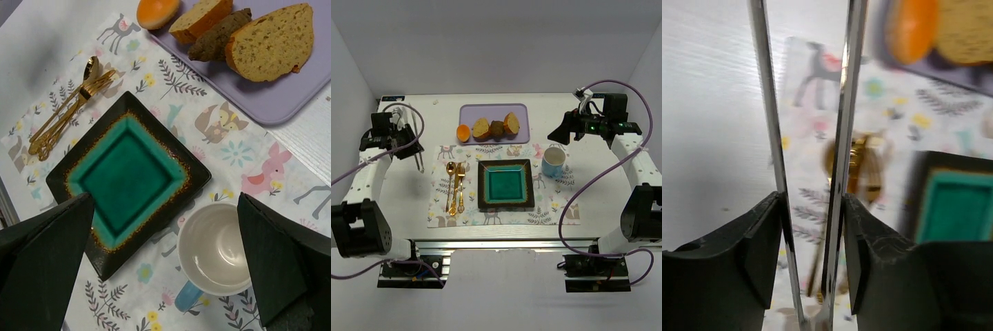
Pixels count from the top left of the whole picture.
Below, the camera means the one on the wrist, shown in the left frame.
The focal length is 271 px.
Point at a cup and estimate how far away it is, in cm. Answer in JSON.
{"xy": [216, 250], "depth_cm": 28.5}
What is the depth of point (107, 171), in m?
0.42
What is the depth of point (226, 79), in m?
0.39
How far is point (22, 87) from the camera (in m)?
0.58
